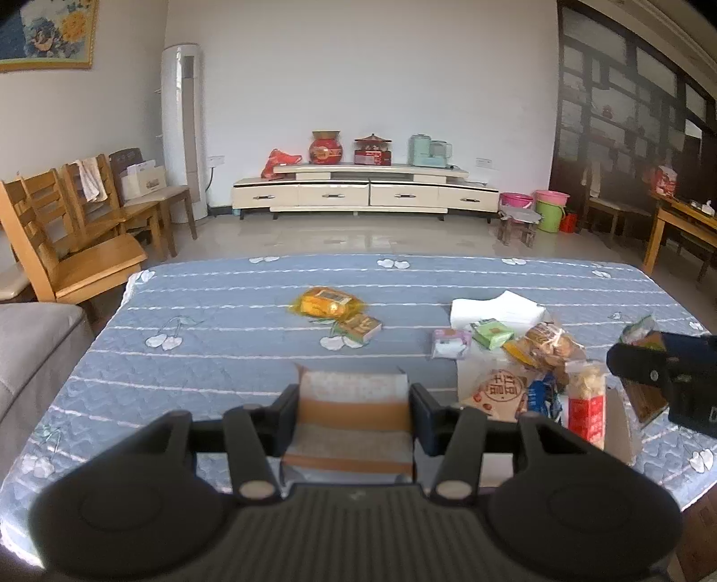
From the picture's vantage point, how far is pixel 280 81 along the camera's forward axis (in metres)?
2.248

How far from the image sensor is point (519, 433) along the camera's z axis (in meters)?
0.080

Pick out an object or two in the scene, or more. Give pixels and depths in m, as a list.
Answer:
- red-and-white snack bag [585,414]: 0.231 m
- table [224,314]: 0.493 m

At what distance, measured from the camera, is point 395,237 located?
7.625 ft

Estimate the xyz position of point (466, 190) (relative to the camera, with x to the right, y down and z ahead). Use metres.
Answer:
(0.904, -1.033, 2.548)

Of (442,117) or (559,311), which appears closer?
(559,311)

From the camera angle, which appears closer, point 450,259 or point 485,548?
point 485,548

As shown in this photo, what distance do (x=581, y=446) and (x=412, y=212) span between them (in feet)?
9.529

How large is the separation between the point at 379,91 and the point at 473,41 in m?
0.982

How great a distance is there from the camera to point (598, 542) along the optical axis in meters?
0.037

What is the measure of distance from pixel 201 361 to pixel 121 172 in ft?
7.173

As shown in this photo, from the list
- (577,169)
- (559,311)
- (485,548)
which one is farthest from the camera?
(577,169)

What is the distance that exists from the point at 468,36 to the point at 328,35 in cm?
118.7

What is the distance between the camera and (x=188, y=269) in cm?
63.9

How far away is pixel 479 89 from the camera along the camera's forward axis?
7.400ft

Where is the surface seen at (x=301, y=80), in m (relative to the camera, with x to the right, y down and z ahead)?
(-0.460, -1.939, 2.251)

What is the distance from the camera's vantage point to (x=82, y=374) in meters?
0.351

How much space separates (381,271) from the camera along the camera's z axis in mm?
628
